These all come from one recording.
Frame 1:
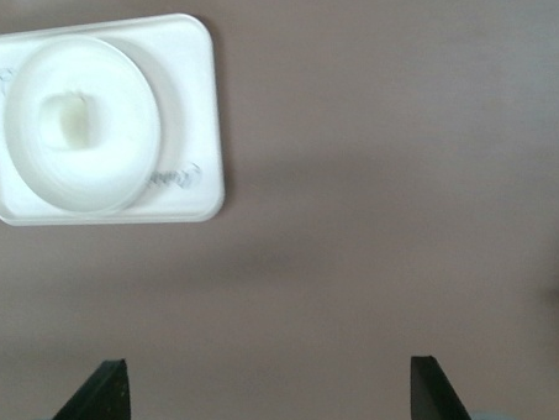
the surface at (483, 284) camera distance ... 476 mm.
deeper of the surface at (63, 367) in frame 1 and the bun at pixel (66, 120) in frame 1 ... The surface at (63, 367) in frame 1.
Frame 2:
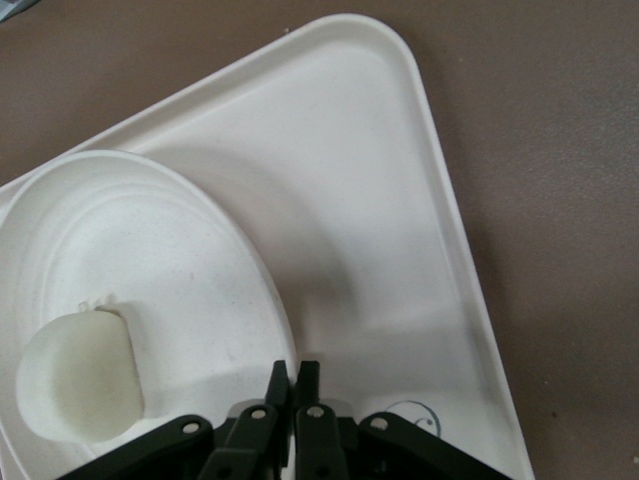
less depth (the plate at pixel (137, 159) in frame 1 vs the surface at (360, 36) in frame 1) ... The surface at (360, 36) in frame 1.
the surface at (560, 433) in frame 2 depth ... 144 mm.
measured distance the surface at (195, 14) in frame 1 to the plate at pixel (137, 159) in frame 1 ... 171 mm.
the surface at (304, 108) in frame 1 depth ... 491 mm.
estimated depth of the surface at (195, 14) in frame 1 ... 502 mm.
